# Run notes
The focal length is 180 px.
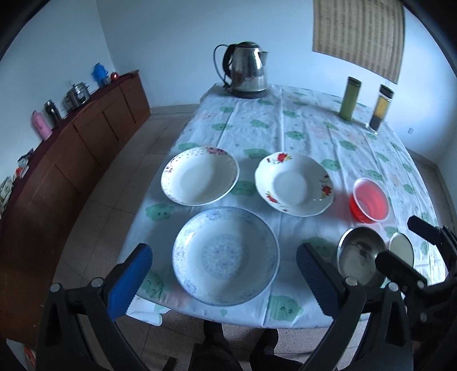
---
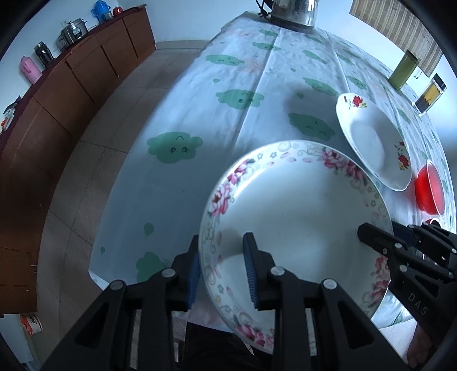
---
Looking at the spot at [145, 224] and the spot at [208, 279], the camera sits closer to the spot at [208, 279].
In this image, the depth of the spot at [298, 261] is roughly 0.127 m.
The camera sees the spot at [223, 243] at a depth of 0.121 m.
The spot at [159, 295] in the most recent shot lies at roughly 0.061 m from the camera.
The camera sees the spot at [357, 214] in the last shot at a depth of 0.133 m.
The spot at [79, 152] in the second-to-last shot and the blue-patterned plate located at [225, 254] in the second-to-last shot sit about 1.820 m from each other.
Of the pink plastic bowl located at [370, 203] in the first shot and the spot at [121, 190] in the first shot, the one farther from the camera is the spot at [121, 190] in the first shot.
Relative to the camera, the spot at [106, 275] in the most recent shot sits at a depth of 0.152 m.
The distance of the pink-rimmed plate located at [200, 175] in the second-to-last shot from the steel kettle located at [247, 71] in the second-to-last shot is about 0.500 m.
